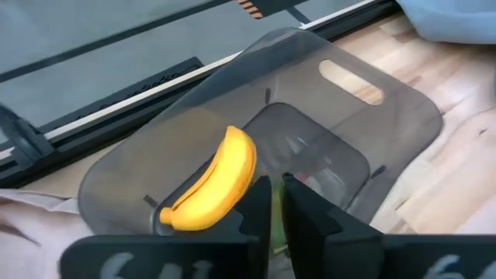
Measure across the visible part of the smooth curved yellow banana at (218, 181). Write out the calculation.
Actual span ≈ 8.9 cm
Edge pixels: (180, 230), (252, 140)
Span in the image = sqrt((252 - 180)^2 + (230 - 140)^2) = 115 px
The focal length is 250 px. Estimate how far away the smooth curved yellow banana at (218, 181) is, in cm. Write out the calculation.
Distance from the camera = focal length * actual span / span in the image = 250 * 8.9 / 115 = 19.3 cm
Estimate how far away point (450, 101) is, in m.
0.274
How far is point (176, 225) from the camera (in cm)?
17.8
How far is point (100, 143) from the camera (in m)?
0.226
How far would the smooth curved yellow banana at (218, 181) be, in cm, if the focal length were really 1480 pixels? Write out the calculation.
Distance from the camera = focal length * actual span / span in the image = 1480 * 8.9 / 115 = 114.5 cm
